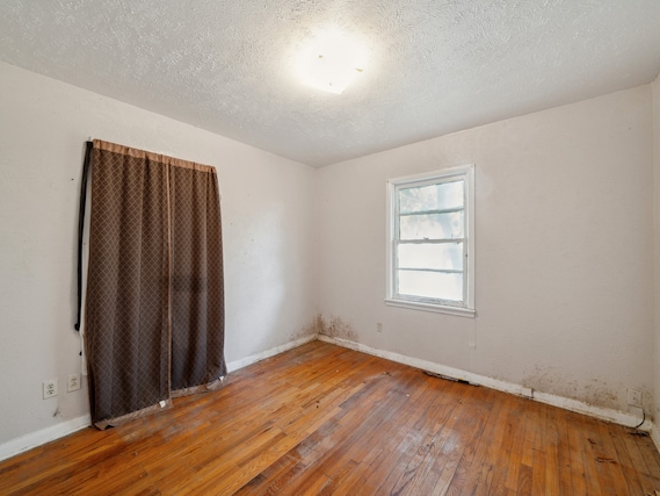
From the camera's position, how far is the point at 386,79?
76.2 inches

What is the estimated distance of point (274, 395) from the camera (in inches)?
98.6

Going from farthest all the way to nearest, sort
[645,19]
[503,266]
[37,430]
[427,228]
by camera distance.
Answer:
[427,228], [503,266], [37,430], [645,19]

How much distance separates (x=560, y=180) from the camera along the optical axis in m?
2.32

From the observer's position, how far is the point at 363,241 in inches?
141

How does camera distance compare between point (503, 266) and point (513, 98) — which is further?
point (503, 266)

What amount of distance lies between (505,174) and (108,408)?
12.3 ft

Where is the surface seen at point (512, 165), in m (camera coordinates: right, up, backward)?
(1.64, 0.74, -2.54)

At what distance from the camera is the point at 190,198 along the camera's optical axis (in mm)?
2585

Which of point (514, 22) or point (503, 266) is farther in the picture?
point (503, 266)

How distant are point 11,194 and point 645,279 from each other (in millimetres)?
4362

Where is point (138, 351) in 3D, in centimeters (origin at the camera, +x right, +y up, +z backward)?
(-153, -83, -222)

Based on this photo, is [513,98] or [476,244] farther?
[476,244]

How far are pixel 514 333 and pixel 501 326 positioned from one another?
0.36ft

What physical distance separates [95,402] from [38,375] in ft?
1.30

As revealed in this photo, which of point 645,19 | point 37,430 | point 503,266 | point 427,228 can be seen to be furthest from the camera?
point 427,228

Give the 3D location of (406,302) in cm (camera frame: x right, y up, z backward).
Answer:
(87, -62, -318)

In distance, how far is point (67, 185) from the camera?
2.00m

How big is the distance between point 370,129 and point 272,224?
1.58 meters

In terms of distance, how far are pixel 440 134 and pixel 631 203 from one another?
160 centimetres

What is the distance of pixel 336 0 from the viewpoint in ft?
4.30

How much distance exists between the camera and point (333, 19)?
1423mm

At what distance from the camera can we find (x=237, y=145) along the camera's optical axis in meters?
3.05
